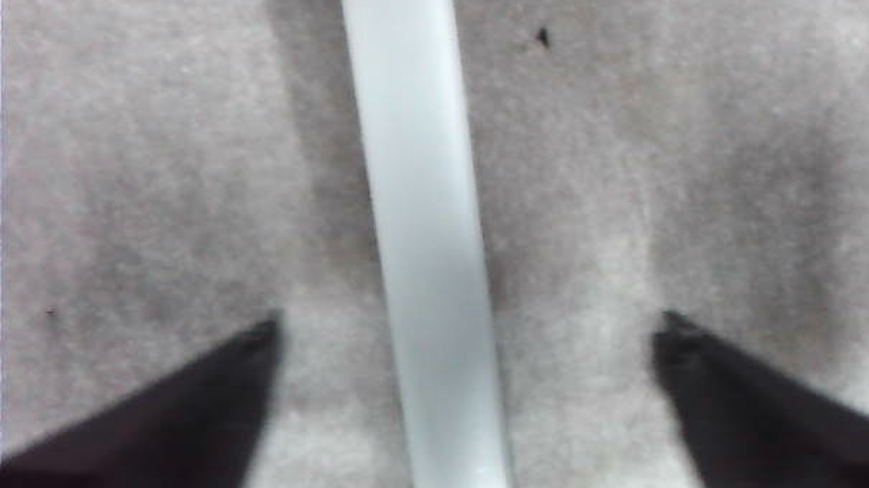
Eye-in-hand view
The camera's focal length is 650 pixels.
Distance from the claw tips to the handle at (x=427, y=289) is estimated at 2.0 centimetres.
